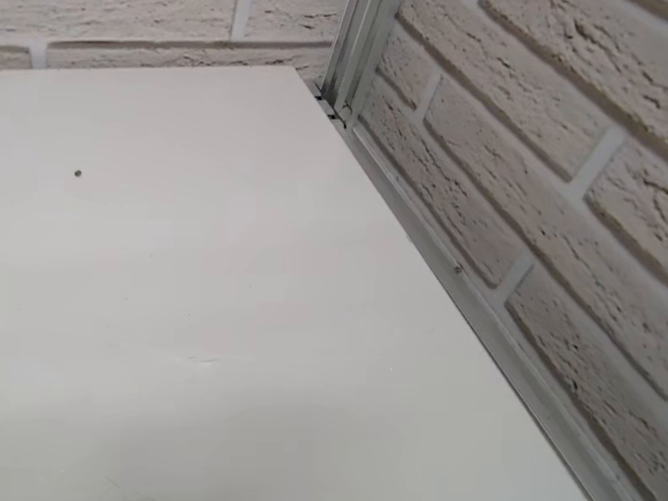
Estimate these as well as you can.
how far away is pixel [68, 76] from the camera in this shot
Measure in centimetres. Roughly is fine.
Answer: Approximately 46 cm
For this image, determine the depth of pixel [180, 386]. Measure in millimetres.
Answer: Approximately 320 mm
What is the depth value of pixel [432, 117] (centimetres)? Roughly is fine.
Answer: Approximately 51 cm
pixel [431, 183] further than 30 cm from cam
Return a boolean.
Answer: True
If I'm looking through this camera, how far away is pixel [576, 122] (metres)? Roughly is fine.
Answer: Approximately 0.39 m
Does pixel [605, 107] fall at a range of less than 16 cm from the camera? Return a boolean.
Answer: False
